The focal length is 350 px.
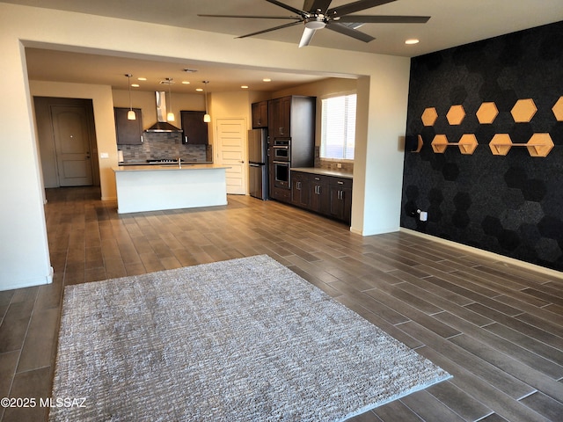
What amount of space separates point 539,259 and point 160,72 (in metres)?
6.44

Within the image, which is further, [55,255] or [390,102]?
[390,102]

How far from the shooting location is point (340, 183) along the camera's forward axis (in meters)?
6.07

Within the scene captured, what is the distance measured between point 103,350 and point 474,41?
4.99 meters

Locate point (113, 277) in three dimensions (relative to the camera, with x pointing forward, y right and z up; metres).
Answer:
(3.65, -1.75, -0.69)

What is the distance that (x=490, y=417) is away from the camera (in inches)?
72.1

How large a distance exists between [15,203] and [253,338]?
2.61 meters

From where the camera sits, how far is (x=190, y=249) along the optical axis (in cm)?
462

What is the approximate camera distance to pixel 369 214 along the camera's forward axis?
5.38m

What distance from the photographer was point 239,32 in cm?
388

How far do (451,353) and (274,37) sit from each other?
3.64 m

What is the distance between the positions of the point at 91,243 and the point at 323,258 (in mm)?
3188

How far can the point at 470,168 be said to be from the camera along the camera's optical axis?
4434 mm

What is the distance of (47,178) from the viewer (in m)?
10.2

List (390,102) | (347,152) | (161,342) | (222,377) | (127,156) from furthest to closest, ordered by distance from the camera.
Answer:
(127,156), (347,152), (390,102), (161,342), (222,377)

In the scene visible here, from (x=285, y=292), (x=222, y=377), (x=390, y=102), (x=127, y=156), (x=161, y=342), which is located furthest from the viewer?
(x=127, y=156)

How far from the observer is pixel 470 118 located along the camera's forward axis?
172 inches

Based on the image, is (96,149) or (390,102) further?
(96,149)

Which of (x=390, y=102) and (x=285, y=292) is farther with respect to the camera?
(x=390, y=102)

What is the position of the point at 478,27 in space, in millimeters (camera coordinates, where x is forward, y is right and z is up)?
(3658, 2059, 1921)

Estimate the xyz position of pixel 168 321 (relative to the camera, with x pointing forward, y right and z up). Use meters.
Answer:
(2.75, -0.89, -0.87)

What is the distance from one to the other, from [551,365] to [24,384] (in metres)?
3.27

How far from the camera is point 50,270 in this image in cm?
360
